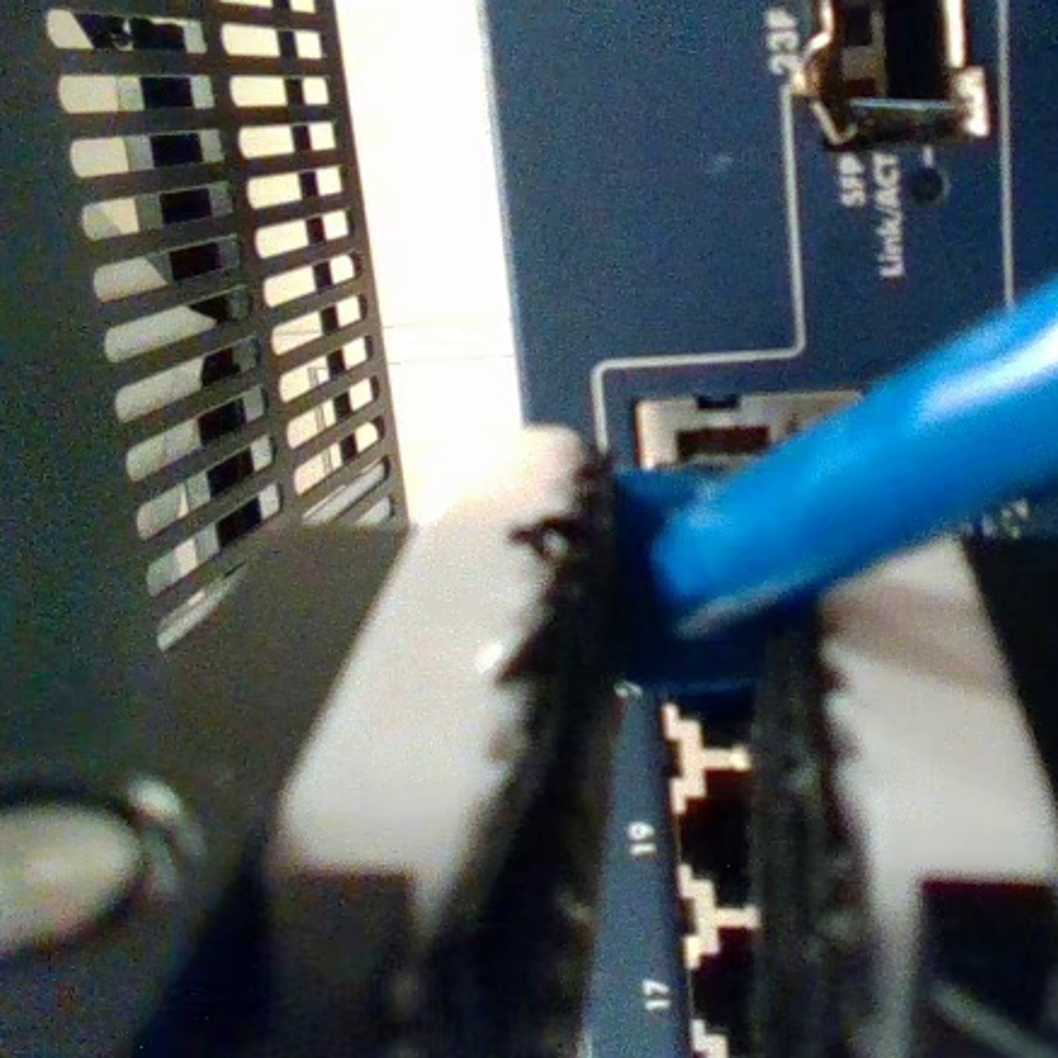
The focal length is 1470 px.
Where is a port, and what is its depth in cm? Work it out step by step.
Location: (887, 73)
Opposite edges: (815, 30), (967, 18)
Size in the image = √((967 − 815)² + (30 − 18)²) = 152 px
Actual size ≈ 1.1 cm
Distance from the camera = focal length × actual size ÷ size in the image = 1470 × 1.1 ÷ 152 = 10.6 cm
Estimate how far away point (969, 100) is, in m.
0.110
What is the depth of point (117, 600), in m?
0.352
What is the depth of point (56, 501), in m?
0.333
